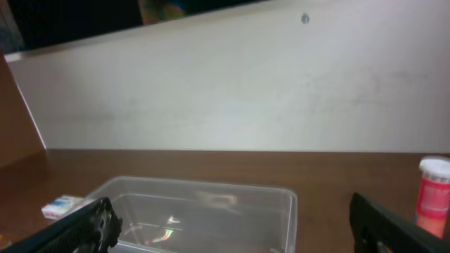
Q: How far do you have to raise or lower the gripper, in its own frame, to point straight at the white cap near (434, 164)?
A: 7.5 cm down
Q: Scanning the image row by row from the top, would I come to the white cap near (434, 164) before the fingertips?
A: yes
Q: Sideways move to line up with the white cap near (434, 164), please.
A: 23.8 cm to the right
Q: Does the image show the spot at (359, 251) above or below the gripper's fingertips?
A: below
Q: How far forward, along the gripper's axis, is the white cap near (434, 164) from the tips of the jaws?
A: 14.4 cm
